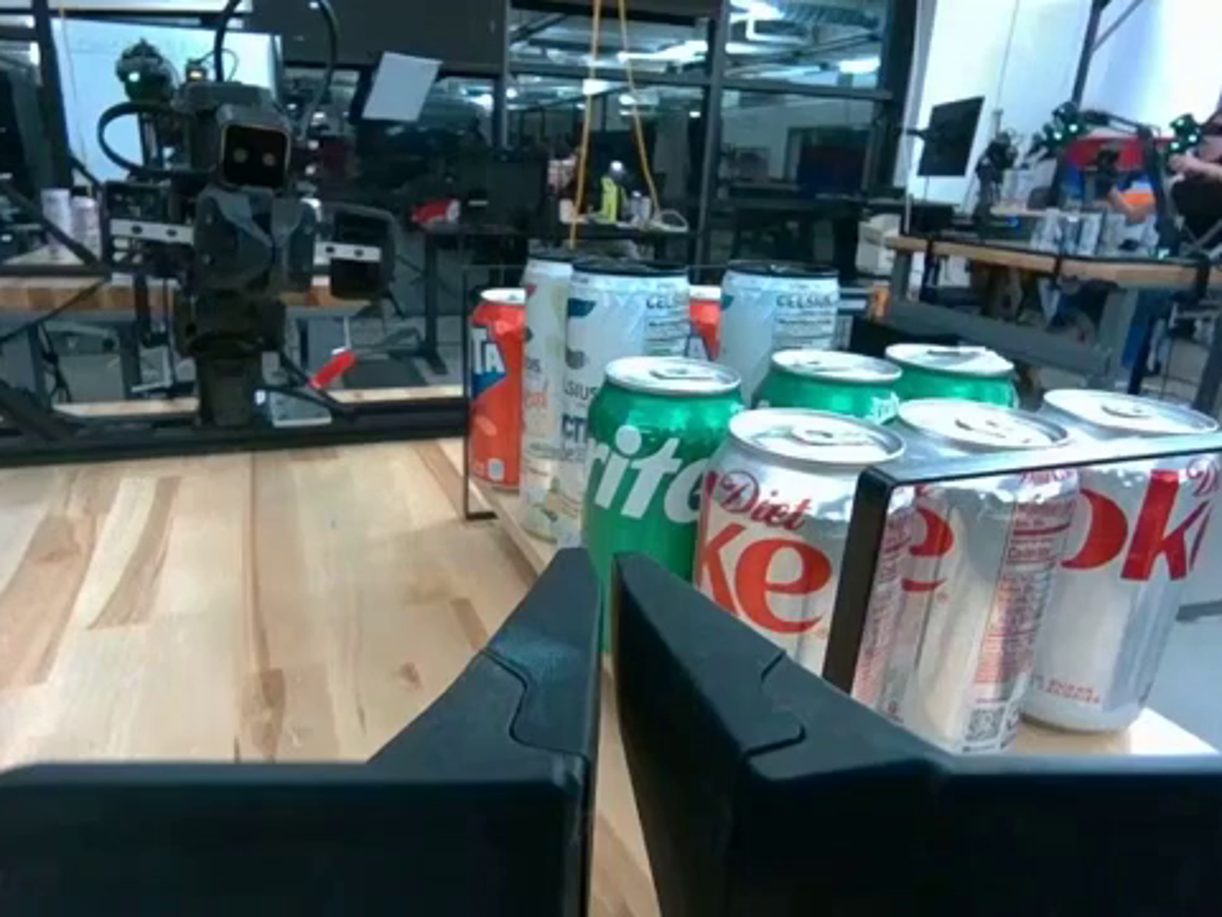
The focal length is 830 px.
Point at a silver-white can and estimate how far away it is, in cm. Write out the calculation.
Location: (782, 296)
Edges: (720, 327), (832, 333)
Size in pixels = √((832 - 720)² + (333 - 327)²) = 112 px
True size ≈ 5.2 cm
Distance = focal length · true size / size in pixels = 830 · 5.2 / 112 = 38.5 cm
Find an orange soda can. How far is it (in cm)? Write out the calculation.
Location: (500, 317)
Edges: (492, 482), (498, 288)
Size in pixels = √((498 - 492)² + (482 - 288)²) = 194 px
True size ≈ 12.0 cm
Distance = focal length · true size / size in pixels = 830 · 12.0 / 194 = 51.3 cm
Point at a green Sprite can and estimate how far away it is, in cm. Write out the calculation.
Location: (963, 373)
Edges: (901, 372), (1010, 377)
Size in pixels = √((1010 - 901)² + (377 - 372)²) = 109 px
True size ≈ 4.7 cm
Distance = focal length · true size / size in pixels = 830 · 4.7 / 109 = 35.8 cm
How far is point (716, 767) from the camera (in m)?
0.06
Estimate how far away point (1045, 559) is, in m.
0.27
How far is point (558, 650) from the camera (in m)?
0.08
